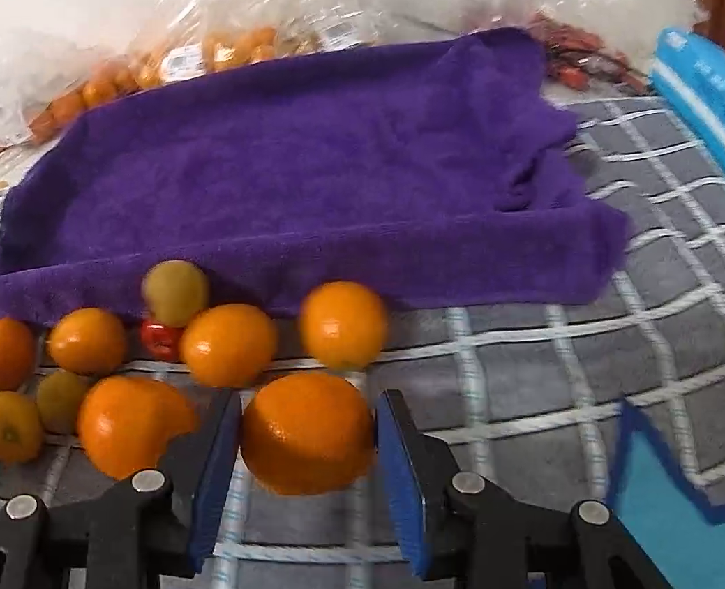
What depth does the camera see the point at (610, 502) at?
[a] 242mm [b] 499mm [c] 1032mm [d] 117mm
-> d
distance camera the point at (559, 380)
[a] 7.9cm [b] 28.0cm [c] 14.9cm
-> c
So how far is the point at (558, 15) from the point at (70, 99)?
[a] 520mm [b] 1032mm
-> a
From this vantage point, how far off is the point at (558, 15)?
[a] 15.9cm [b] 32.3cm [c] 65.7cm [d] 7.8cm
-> b
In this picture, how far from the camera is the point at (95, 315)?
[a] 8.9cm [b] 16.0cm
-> b
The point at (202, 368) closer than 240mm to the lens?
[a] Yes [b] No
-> a
